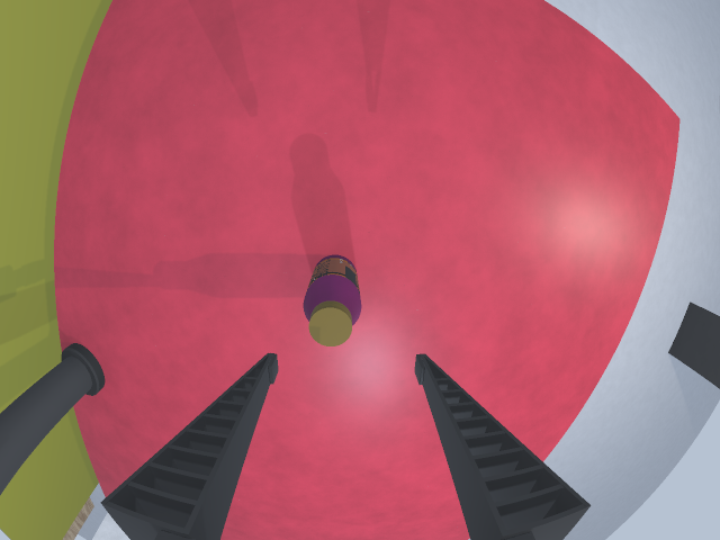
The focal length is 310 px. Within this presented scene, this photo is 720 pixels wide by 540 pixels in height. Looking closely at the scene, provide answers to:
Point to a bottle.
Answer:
(332, 300)

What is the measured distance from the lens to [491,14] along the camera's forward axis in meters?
0.260

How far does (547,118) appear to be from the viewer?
296 millimetres

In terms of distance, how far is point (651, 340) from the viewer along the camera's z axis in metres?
1.179

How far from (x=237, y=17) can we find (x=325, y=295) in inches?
12.55

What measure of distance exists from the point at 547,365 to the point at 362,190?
1.157 feet

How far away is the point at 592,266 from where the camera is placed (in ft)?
1.141

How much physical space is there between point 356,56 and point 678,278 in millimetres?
1968

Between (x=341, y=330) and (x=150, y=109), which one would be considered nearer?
(x=341, y=330)

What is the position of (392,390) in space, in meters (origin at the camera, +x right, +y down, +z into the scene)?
(0.041, 0.153, 0.377)

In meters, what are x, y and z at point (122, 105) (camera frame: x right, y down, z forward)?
(-0.285, -0.200, 0.264)

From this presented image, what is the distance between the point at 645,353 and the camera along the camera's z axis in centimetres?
119.8

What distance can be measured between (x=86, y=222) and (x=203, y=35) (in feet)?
0.909

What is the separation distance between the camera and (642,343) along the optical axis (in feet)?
3.858

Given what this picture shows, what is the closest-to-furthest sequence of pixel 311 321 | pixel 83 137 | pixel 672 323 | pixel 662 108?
pixel 311 321, pixel 83 137, pixel 662 108, pixel 672 323

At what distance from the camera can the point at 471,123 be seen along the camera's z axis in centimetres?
29.7

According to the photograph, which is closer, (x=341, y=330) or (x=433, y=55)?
(x=341, y=330)

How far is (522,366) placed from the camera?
380mm
